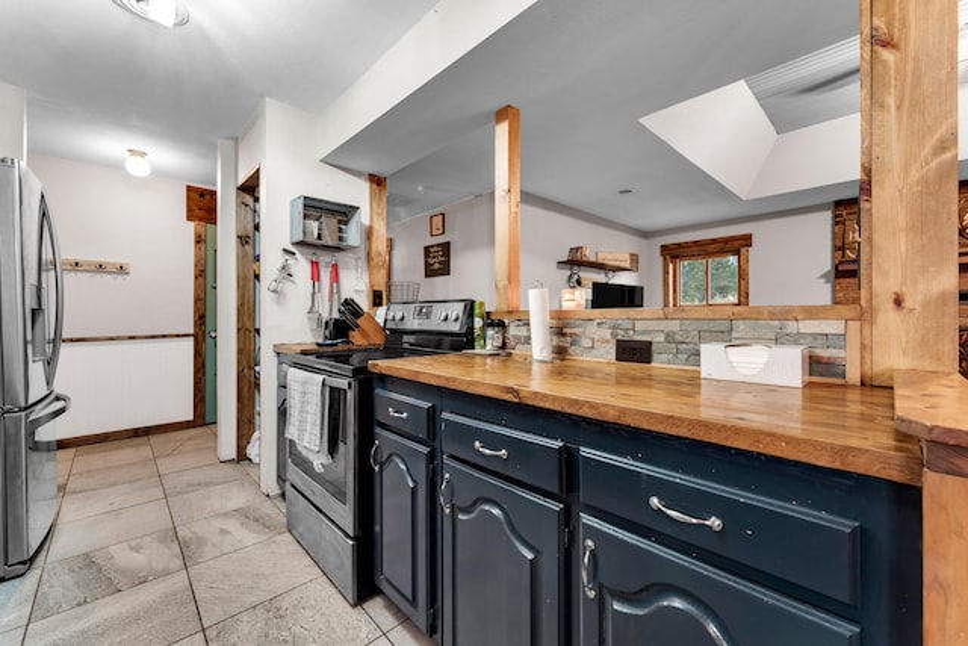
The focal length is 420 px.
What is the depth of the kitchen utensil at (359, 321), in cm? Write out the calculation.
Edge pixels: (343, 299), (382, 345)
Real size ~ 36.7 cm
Size in pixels = sqrt((382 - 343)**2 + (345 - 299)**2) = 60 px
Depth = focal length * real size / size in pixels = 420 * 36.7 / 60 = 256.9 cm
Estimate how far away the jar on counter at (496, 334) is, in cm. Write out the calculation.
Edge pixels: (495, 318), (495, 350)
Real size ~ 14.0 cm
Size in pixels = 350 - 318 = 32 px
Depth = focal length * real size / size in pixels = 420 * 14.0 / 32 = 183.8 cm
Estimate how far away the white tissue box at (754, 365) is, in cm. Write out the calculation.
Edge pixels: (699, 361), (809, 367)
Real size ~ 27.3 cm
Size in pixels = sqrt((809 - 699)**2 + (367 - 361)**2) = 110 px
Depth = focal length * real size / size in pixels = 420 * 27.3 / 110 = 104.2 cm
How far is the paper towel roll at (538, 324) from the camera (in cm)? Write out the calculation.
Edge pixels: (538, 286), (542, 361)
Real size ~ 27.9 cm
Size in pixels = sqrt((542 - 538)**2 + (361 - 286)**2) = 75 px
Depth = focal length * real size / size in pixels = 420 * 27.9 / 75 = 156.2 cm
